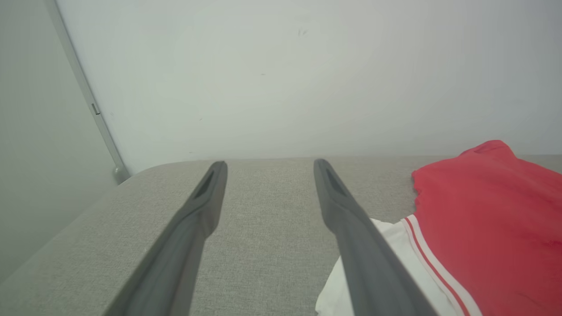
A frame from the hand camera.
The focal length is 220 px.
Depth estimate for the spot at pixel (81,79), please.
roughly 63.2 centimeters
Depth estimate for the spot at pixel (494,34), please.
roughly 48.2 centimeters
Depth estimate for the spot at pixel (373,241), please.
roughly 6.3 centimeters
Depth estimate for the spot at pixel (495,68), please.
roughly 51.4 centimeters
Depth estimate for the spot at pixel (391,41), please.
roughly 51.8 centimeters
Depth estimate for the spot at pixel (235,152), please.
roughly 71.5 centimeters
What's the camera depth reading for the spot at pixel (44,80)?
roughly 53.2 centimeters
